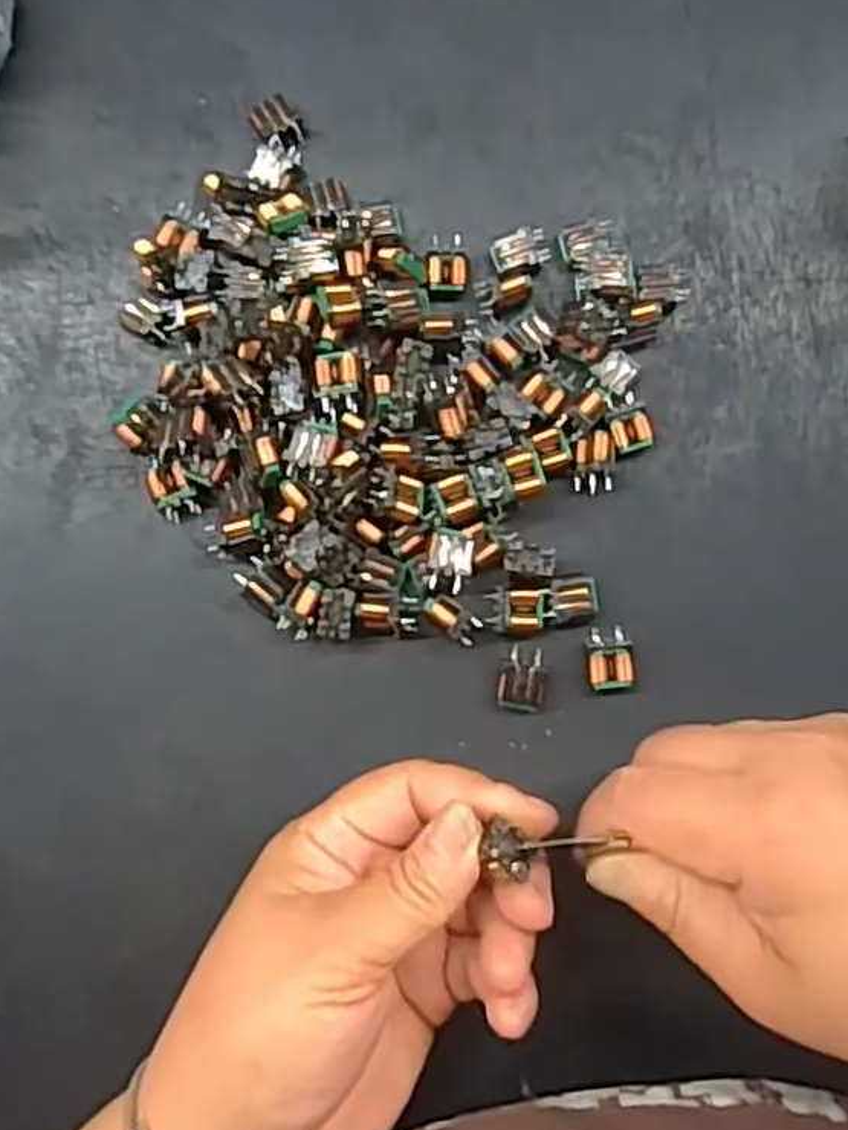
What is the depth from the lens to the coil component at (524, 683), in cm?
31.8
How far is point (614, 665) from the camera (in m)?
0.317
